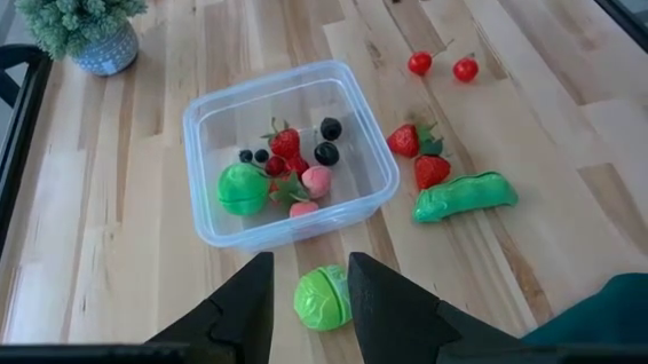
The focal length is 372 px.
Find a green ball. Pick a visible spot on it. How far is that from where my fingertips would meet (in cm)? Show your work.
Where the fingertips would meet: pixel (319, 272), depth ~ 11.0 cm
Green ball: pixel (321, 298), depth ~ 28.9 cm
Forward = object depth - fingertip depth = 28.9 - 11.0 = 17.9 cm
Right of the fingertips ~ 1.8 cm
Down from the fingertips ~ 5.2 cm
Straight-line distance = sqrt(forward**2 + right**2 + down**2) = sqrt(17.9**2 + 1.8**2 + 5.2**2) = 18.7 cm
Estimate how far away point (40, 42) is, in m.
0.461
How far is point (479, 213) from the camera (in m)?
0.339
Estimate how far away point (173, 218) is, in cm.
40.2
